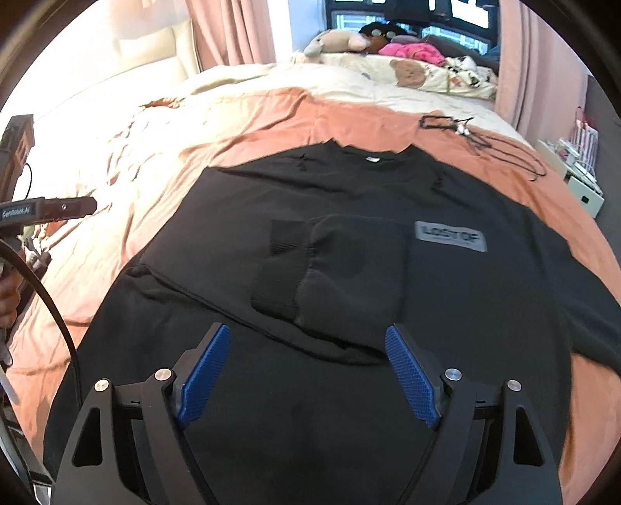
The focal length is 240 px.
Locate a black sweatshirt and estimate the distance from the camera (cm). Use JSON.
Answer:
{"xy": [349, 202], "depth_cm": 29.8}

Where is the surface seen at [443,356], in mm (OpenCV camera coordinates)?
(115, 82, 178)

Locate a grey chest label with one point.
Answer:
(450,236)

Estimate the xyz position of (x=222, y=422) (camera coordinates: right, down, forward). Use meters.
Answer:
(-0.074, 0.136, 0.167)

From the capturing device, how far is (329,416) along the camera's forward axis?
16.8cm

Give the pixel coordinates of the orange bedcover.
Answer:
(349, 117)

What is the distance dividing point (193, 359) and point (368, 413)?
157 millimetres

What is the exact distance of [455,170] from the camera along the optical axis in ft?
1.00

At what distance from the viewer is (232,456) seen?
5.73 inches

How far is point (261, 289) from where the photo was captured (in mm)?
222

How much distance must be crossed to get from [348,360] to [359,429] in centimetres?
6.0

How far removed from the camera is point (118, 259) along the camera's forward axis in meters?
0.35

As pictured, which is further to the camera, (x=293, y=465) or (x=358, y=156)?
(x=358, y=156)

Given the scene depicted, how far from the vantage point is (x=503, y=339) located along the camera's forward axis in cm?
18.0

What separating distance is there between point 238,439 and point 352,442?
0.09 metres

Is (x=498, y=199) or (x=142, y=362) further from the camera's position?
(x=498, y=199)

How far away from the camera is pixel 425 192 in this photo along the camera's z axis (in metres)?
0.29

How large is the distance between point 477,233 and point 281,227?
235mm

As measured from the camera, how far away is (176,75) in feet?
3.05

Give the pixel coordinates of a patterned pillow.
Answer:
(427, 78)

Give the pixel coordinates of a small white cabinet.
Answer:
[582, 190]

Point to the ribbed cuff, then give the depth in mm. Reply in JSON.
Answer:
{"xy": [278, 268], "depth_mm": 231}

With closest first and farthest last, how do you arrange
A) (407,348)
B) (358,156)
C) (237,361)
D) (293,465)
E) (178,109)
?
(407,348) → (293,465) → (237,361) → (358,156) → (178,109)
